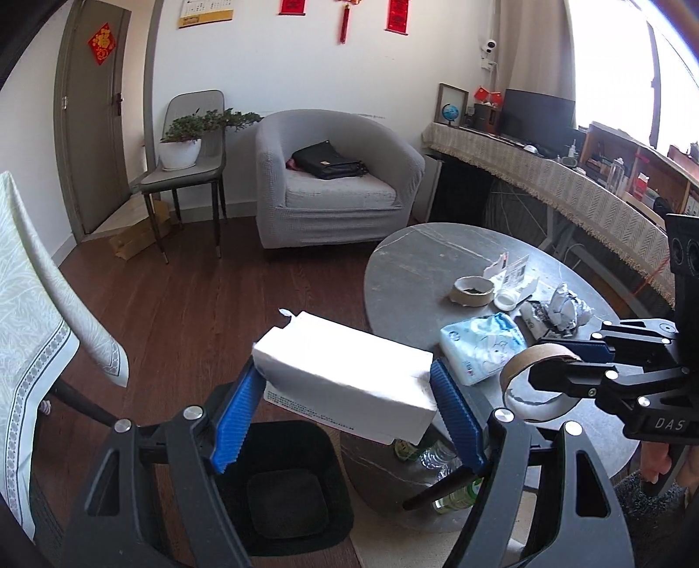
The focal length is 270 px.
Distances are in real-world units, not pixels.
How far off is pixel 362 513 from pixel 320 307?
28.65 inches

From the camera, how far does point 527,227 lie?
4.506ft

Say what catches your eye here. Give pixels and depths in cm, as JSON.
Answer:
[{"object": "potted plant", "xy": [187, 136], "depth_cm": 84.4}, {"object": "grey armchair", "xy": [337, 183], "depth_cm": 107.9}, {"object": "black trash bin", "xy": [285, 486], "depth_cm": 50.1}, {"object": "white cardboard box", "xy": [345, 376], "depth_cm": 9.6}, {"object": "tube", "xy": [538, 384], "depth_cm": 11.0}]

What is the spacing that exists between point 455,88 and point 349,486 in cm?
209.9

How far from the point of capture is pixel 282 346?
0.343 feet

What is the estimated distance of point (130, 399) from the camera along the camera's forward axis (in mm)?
579

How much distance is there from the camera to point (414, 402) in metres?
0.09

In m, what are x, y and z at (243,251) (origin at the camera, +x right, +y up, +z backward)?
(-0.516, 0.189, -1.268)

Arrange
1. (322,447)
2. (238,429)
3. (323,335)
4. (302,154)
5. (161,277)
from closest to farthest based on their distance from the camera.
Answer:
(238,429) < (323,335) < (322,447) < (161,277) < (302,154)

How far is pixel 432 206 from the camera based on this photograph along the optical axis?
158.6 cm

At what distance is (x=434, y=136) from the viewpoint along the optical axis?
1476 mm

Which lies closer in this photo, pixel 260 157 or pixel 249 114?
pixel 260 157

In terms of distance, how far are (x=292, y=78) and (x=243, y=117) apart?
38.8cm

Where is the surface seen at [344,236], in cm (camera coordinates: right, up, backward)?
(-1.2, 23.3, -116.5)

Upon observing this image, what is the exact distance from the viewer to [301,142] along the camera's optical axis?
1255mm

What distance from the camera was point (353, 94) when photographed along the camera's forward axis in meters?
1.27

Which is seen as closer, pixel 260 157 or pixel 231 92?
pixel 260 157

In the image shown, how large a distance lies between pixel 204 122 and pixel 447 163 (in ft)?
4.41
